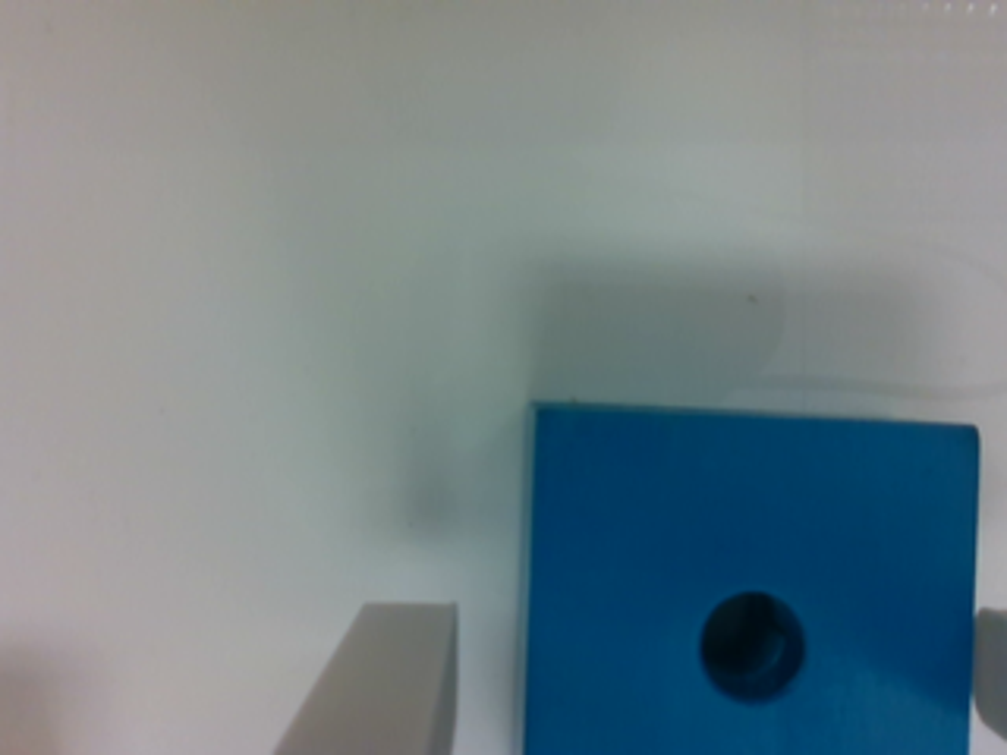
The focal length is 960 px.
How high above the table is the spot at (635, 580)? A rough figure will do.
About 3 cm
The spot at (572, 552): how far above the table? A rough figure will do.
About 3 cm
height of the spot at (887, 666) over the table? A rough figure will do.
About 3 cm
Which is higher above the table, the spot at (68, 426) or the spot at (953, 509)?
The spot at (953, 509)
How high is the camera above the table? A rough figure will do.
About 18 cm
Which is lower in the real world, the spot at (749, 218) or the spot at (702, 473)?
The spot at (749, 218)
